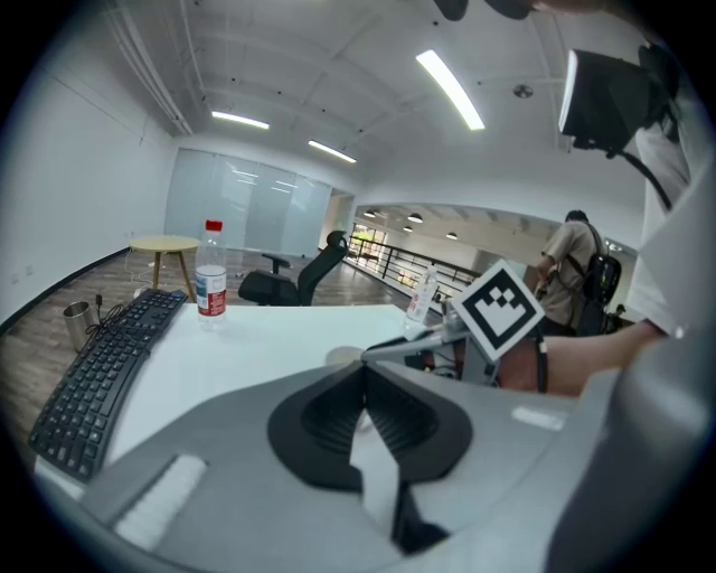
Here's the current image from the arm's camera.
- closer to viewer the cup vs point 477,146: the cup
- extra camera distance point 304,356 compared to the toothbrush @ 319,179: no toothbrush visible
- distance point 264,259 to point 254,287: 2.77 m
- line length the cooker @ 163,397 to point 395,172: can't see any cooker
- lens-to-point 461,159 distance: 2.38 m
